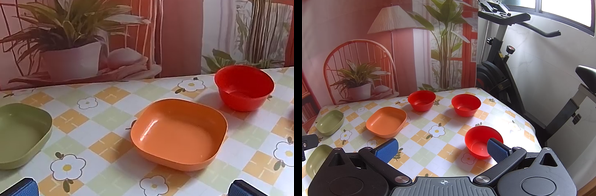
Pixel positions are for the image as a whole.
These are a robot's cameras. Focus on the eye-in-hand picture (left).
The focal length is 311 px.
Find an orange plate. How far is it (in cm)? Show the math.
Pixel: (178, 133)
Opposite edges: (137, 118), (219, 147)
Span in pixels = √((219 - 137)² + (147 - 118)²) = 87 px
Real span ≈ 14.9 cm
Distance = focal length · real span / span in pixels = 311 · 14.9 / 87 = 53.3 cm
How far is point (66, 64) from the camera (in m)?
0.721
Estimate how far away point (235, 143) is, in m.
0.518
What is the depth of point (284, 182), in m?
0.439
